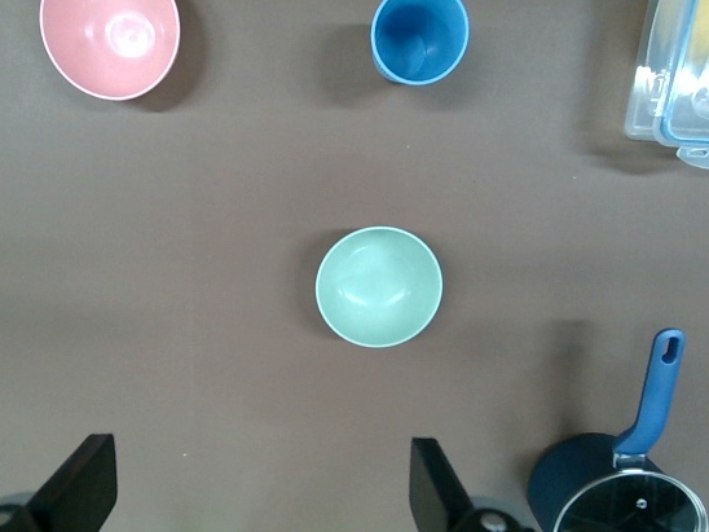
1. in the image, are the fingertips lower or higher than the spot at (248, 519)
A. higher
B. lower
A
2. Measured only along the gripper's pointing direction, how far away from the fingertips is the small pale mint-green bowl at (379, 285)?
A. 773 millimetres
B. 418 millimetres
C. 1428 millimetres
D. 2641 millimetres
B
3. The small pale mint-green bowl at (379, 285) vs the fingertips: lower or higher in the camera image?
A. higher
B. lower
A
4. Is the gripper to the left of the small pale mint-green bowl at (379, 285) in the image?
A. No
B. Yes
B
